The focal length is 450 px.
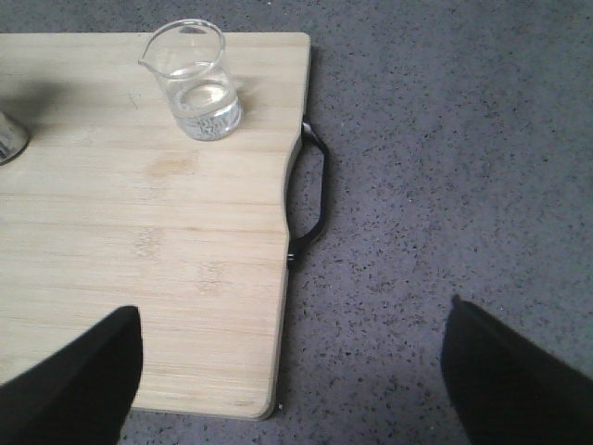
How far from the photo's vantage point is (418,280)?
0.883 feet

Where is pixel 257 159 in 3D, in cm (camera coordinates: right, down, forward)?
(-2.8, -3.5, 29.9)

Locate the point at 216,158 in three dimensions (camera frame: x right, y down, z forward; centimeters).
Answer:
(-5.6, -3.6, 30.2)

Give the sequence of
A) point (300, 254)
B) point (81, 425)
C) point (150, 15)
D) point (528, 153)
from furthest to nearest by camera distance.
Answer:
point (150, 15) > point (528, 153) > point (300, 254) > point (81, 425)

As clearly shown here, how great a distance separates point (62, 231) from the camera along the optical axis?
28.2 centimetres

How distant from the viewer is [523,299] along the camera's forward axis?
25.9 cm

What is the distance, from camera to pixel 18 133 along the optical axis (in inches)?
12.30

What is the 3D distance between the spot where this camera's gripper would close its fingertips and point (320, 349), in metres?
0.143

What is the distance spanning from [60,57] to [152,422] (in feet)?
0.943

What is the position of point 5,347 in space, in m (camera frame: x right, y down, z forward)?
(-0.160, 0.073, 0.248)

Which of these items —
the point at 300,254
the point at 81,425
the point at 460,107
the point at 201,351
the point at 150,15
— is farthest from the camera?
the point at 150,15

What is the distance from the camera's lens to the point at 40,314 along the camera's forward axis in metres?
0.256

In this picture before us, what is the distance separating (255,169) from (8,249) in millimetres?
157

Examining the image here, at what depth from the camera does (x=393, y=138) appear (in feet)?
1.061

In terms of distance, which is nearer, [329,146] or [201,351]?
[201,351]

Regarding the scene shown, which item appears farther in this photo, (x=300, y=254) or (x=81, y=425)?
(x=300, y=254)

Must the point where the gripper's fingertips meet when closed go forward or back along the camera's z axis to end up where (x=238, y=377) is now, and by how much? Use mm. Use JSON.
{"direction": "forward", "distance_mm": 113}

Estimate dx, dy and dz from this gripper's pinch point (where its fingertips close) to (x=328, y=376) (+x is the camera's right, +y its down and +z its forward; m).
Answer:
(0.015, 0.057, 0.128)

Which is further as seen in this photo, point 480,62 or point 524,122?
point 480,62

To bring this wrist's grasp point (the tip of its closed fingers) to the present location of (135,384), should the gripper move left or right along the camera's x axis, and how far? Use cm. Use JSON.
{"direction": "left", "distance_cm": 4.1}

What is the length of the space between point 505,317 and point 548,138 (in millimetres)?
136

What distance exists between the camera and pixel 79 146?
1.040ft

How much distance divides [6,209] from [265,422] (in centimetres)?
21.1

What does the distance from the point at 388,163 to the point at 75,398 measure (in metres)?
0.260

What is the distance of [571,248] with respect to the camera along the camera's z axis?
0.892 ft

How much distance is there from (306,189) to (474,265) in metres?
0.116

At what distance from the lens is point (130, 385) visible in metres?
0.108
